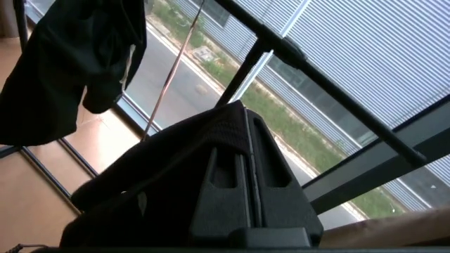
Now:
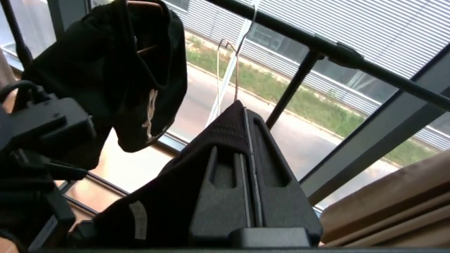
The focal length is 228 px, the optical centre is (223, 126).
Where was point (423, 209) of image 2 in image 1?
out of view
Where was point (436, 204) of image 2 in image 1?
out of view
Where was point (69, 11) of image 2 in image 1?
out of view
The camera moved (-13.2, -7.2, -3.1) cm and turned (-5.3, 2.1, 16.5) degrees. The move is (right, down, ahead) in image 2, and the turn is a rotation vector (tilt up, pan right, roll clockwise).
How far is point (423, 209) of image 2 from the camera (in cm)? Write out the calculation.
Match in image 1: out of view, so can't triangulate
Depth ≈ 79.3 cm
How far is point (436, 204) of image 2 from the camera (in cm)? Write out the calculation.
Match in image 1: out of view, so can't triangulate
Depth ≈ 76.4 cm
